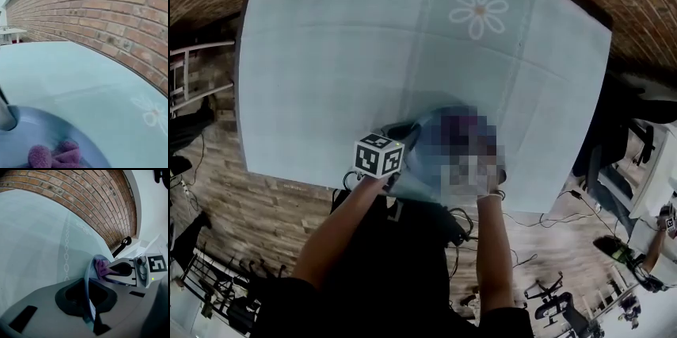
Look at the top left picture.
distance camera the spot at (84,63)
446 millimeters

what is distance of the spot at (83,58) to the camera
497 millimeters

Which is at a greater distance from the camera, the spot at (133,92) or the spot at (59,49)?
the spot at (59,49)

Find the depth of the spot at (58,73).
320 millimeters

What is the Euclidean distance between the spot at (59,49) and the spot at (84,63)?
199 millimeters

how far is the spot at (58,73) from the spot at (83,58) in real life
207 millimeters

Give the 3D distance separating the spot at (103,113) and the spot at (133,92).
171 millimeters

Which is nearer to the camera, would you say: the spot at (36,136) or the spot at (103,113)?
the spot at (36,136)

